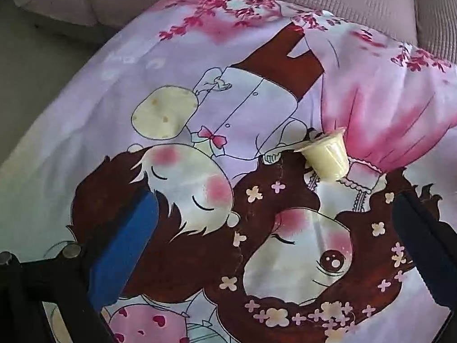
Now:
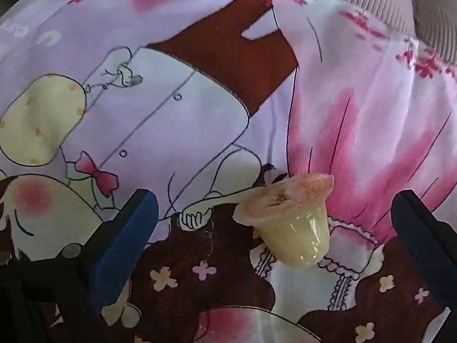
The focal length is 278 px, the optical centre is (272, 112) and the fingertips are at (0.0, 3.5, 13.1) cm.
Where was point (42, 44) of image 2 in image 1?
[151, 67]
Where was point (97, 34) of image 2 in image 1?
[192, 60]
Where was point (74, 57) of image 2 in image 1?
[180, 74]
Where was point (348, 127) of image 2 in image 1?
[358, 105]
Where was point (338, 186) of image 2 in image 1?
[354, 139]
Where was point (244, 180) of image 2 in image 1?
[298, 137]
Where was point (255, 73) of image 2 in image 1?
[298, 77]
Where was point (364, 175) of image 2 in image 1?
[370, 133]
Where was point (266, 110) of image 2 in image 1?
[307, 98]
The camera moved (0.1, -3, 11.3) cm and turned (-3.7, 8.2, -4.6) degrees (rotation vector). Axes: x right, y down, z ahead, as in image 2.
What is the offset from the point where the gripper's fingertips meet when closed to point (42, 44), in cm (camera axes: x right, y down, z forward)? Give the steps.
In image 1: (151, 67)
Lens distortion: too large to triangulate
Estimated depth ≈ 14.7 cm
Right of the camera ≈ -17.0 cm
Down from the camera ≈ -5.1 cm
From the fingertips = (right, down, depth) − fingertips = (-17.0, -5.1, 14.7) − (0.0, 3.5, 13.1) = (-17.0, -8.6, 1.6) cm
Between the fingers? no
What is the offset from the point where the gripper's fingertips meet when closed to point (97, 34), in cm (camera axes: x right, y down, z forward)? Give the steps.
In image 1: (192, 60)
Lens distortion: too large to triangulate
Estimated depth ≈ 16.3 cm
Right of the camera ≈ -12.4 cm
Down from the camera ≈ -5.6 cm
From the fingertips = (right, down, depth) − fingertips = (-12.4, -5.6, 16.3) − (0.0, 3.5, 13.1) = (-12.4, -9.1, 3.2) cm
Between the fingers? no
